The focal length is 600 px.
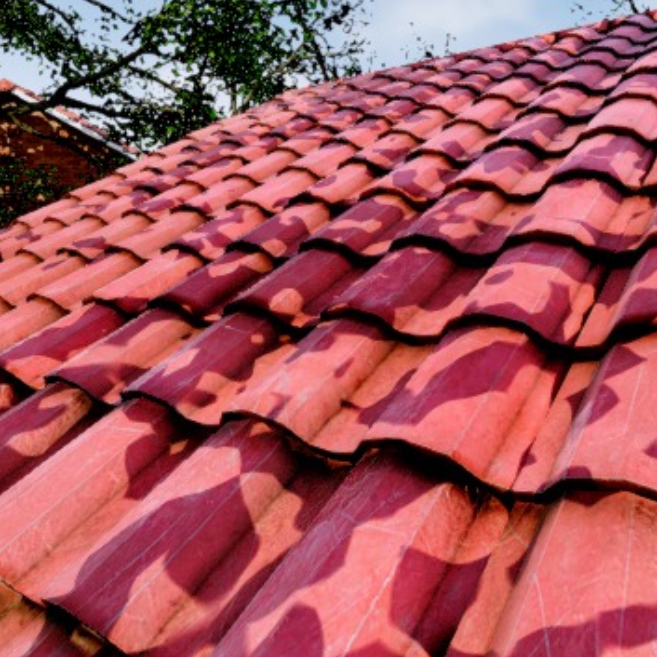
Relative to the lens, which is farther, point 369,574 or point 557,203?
point 557,203

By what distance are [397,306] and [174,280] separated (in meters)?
1.49

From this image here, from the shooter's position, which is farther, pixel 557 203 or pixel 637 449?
pixel 557 203

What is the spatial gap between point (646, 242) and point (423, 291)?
752mm

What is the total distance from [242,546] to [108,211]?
3722mm

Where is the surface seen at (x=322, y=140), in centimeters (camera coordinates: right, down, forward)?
(-3, -149, 459)

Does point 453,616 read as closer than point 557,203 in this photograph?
Yes

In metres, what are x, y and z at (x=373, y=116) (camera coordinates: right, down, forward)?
(0.34, -1.63, 4.39)

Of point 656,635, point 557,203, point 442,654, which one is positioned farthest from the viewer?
point 557,203

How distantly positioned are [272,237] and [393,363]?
4.27ft

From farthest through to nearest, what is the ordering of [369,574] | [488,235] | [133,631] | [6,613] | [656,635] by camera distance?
[488,235], [6,613], [133,631], [369,574], [656,635]

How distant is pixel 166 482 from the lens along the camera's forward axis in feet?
5.44

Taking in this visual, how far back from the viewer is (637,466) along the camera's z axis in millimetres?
1060

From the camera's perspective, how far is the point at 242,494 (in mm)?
1546

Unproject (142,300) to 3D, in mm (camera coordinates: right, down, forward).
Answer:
(-844, -153, 2973)

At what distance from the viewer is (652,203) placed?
202 centimetres

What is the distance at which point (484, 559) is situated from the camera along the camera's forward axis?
1201 mm

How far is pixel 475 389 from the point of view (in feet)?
4.77

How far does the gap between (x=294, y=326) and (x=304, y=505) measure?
2.72 ft

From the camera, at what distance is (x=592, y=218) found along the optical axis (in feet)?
6.46

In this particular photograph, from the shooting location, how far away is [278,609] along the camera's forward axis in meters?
1.17

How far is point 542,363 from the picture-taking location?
156cm

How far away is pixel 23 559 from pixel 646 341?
1609 mm
